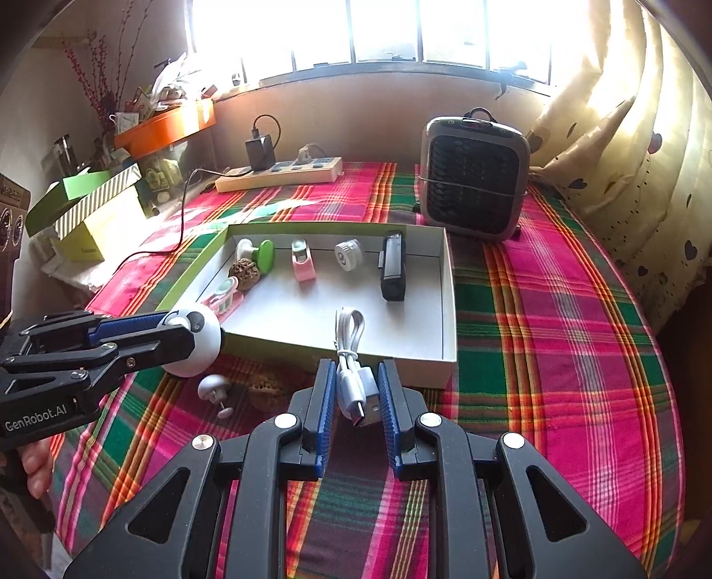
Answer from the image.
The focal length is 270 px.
Operator: Need depth of the spot at (x=275, y=316) from the camera. Tell me briefly.
Robot: 0.228 m from the camera.
Operator: What's the camera depth reading for the spot at (x=396, y=186)? Tell me briefly.
Robot: Somewhere near 0.412 m.
Operator: Note to self: check how much farther the spot at (x=148, y=207) is from the camera than the spot at (x=173, y=238). Tell me briefly.
Robot: Estimated 0.124 m.
Operator: Is the spot at (x=381, y=80) more remote from the camera than the spot at (x=378, y=359)? True or false?
Robot: true
Operator: The spot at (x=428, y=425) — depth? Answer in a sentence.
Robot: I'd estimate 0.076 m.
Operator: In three-dimensional space, how far apart are the spot at (x=148, y=207) and the spot at (x=381, y=80)? Tell me briefly.
Robot: Somewhere around 0.588 m.
